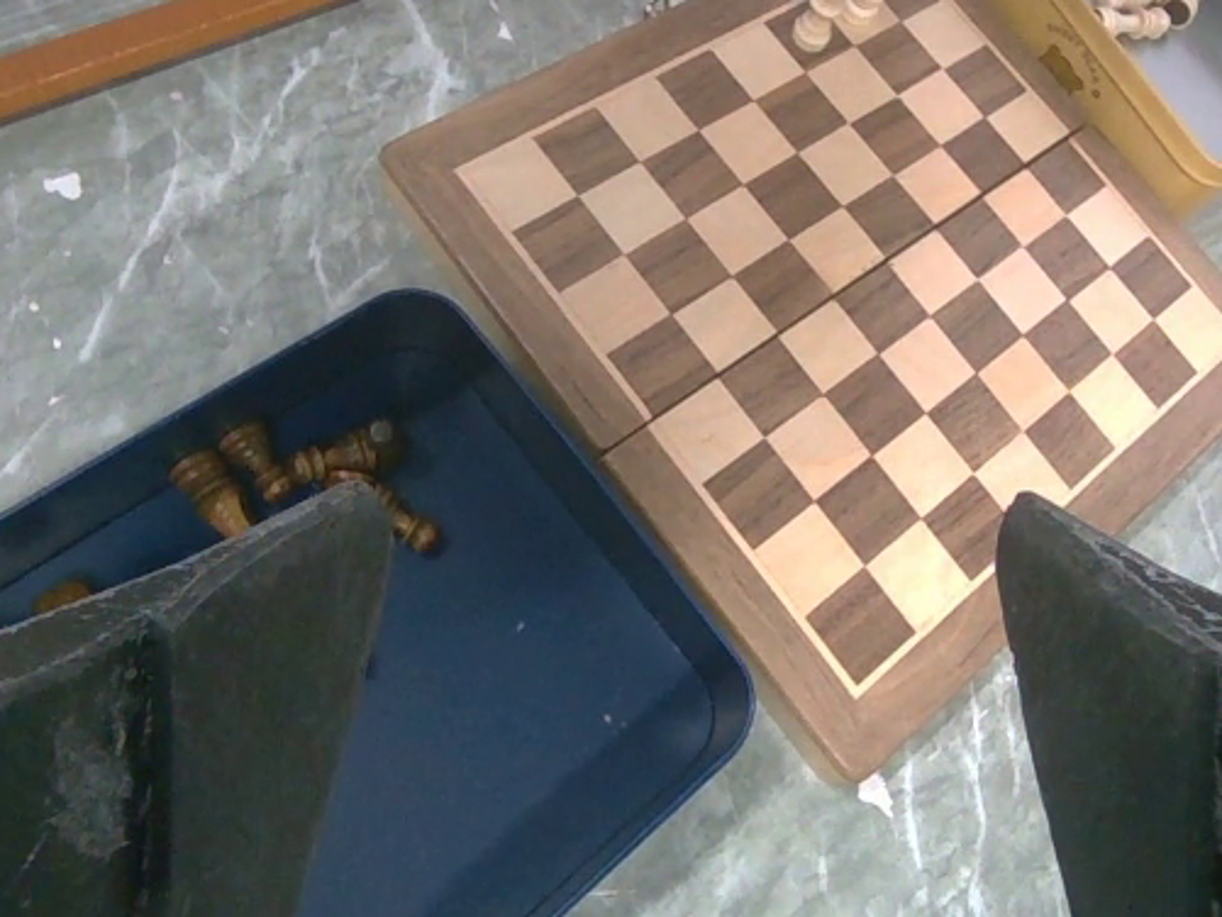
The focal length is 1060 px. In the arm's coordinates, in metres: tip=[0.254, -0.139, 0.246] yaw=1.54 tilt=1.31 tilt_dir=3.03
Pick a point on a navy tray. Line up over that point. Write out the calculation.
Navy tray: at (557, 698)
Spot straight below the gripper: (525, 698)
Gap right in the image ≈ 0.011 m
Gap up in the image ≈ 0.000 m
Image right, in the arm's axes = (cos(yaw), sin(yaw)) = (cos(1.54), sin(1.54)) = (0.031, 1.000)
Image up, in the arm's axes = (-sin(yaw), cos(yaw)) = (-1.000, 0.031)
Move = gap right * image right + gap up * image up = 0.011 * (0.031, 1.000) + 0.000 * (-1.000, 0.031) = (0.000, 0.011) m
Goal = tip + move = (0.254, -0.139) + (0.000, 0.011) = (0.254, -0.128) m
Length of the move = sqrt(0.000^2 + 0.011^2) = 0.011 m
Lined up before the move (within 0.02 m)? 0.011 < 0.02, so yes
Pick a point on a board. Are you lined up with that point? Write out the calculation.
Board: at (859, 303)
Spot straight below the gripper: (525, 698)
Gap right in the image ≈ 0.118 m
Gap up in the image ≈ 0.155 m
Image right, in the arm's axes = (cos(yaw), sin(yaw)) = (cos(1.54), sin(1.54)) = (0.031, 1.000)
Image up, in the arm's axes = (-sin(yaw), cos(yaw)) = (-1.000, 0.031)
Move = gap right * image right + gap up * image up = 0.118 * (0.031, 1.000) + 0.155 * (-1.000, 0.031) = (-0.151, 0.123) m
Goal = tip + move = (0.254, -0.139) + (-0.151, 0.123) = (0.103, -0.016) m
Length of the move = sqrt((-0.151)^2 + 0.123^2) = 0.195 m
Lined up (within 0.02 m)? 0.195 >= 0.02, so no
